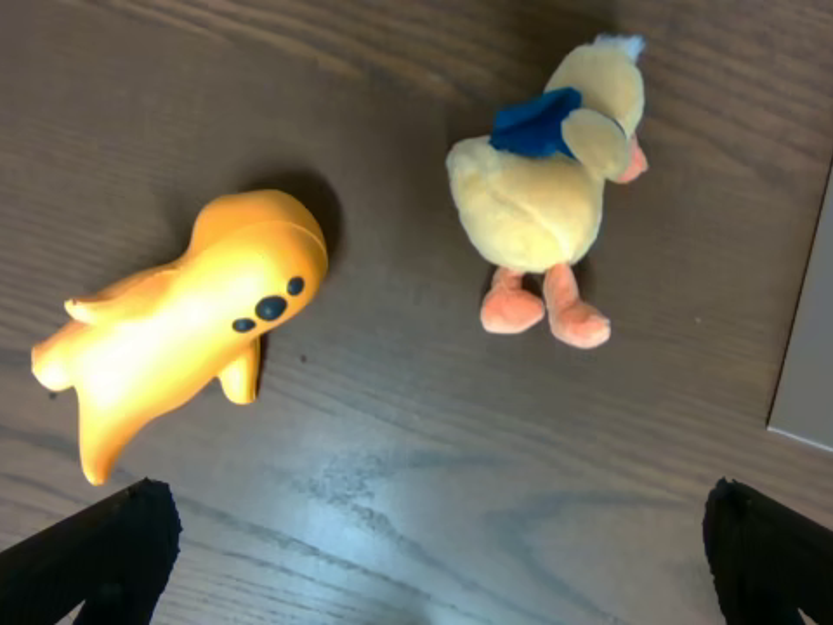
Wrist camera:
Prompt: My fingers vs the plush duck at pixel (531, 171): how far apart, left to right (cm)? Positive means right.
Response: 4.2

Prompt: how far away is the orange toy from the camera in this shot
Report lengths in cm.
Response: 23.9

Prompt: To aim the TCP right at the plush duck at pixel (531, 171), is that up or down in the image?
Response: up

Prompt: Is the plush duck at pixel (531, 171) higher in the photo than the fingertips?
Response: yes

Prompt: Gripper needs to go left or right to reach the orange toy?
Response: left

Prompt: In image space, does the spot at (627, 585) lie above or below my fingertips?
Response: below

